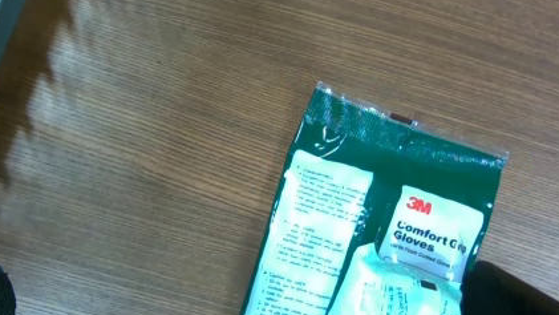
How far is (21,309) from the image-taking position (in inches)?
10.30

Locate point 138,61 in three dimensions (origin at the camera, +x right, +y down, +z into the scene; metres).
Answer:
(-0.092, -0.062, 0.272)

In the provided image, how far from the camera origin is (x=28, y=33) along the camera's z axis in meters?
0.263

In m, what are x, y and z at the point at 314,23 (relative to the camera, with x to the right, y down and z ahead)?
(0.023, -0.090, 0.289)

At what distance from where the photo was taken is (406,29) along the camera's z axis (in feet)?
0.975

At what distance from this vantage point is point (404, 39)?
0.974 ft

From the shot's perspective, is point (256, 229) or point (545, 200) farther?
point (545, 200)

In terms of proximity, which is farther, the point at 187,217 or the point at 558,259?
the point at 558,259

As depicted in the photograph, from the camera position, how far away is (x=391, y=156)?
28.3 cm

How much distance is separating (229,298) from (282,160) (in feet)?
0.312

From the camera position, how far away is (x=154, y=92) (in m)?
0.274

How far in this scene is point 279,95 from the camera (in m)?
0.285

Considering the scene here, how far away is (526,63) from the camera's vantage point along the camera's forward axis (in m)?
0.308

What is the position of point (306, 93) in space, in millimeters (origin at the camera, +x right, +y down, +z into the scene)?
(17, -42, 287)

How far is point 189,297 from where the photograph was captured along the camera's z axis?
276mm

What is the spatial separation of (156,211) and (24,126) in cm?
10.1

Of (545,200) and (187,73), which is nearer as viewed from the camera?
(187,73)

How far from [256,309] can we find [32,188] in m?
0.161

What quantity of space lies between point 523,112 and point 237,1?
0.686 ft

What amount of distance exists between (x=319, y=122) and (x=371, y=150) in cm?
3.7

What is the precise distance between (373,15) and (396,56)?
0.104 ft
